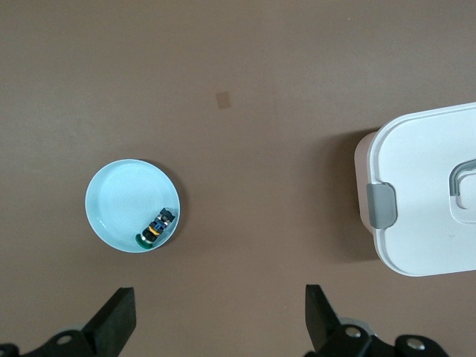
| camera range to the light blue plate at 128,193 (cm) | 56.7 |
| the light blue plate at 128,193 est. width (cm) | 18.6 |
